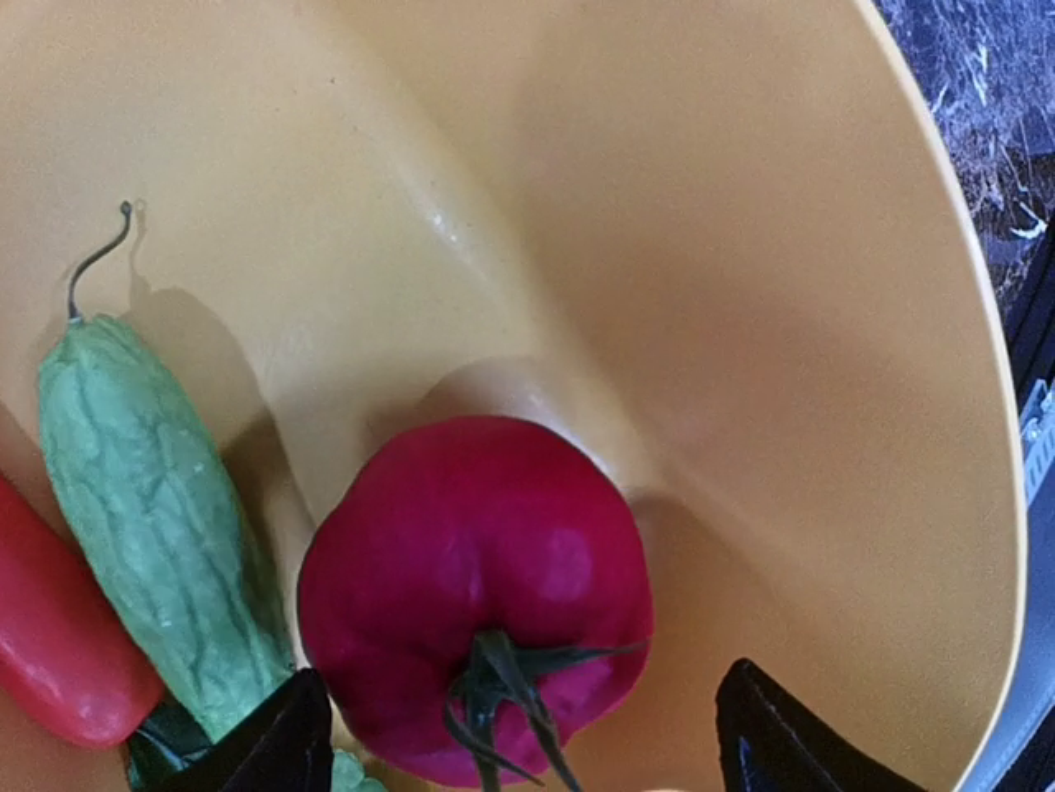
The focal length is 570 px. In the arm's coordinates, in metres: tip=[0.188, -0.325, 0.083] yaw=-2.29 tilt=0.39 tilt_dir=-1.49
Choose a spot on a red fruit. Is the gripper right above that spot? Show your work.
Red fruit: pixel (473, 578)
Going straight down, the gripper lands at: (526, 698)
Error right in the image ~ -0.008 m
Error up in the image ~ 0.024 m
Image right, in the arm's axes = (cos(yaw), sin(yaw)) = (cos(-2.29), sin(-2.29)) = (-0.659, -0.752)
Image up, in the arm's axes = (-sin(yaw), cos(yaw)) = (0.752, -0.659)
Move = error right * image right + error up * image up = -0.008 * (-0.659, -0.752) + 0.024 * (0.752, -0.659) = (0.023, -0.010) m
New position = tip + move = (0.188, -0.325) + (0.023, -0.010) = (0.211, -0.335) m
Length of the move = sqrt(0.023**2 + (-0.010)**2) = 0.025 m
Lined up (within 0.02 m)? 0.025 >= 0.02, so no
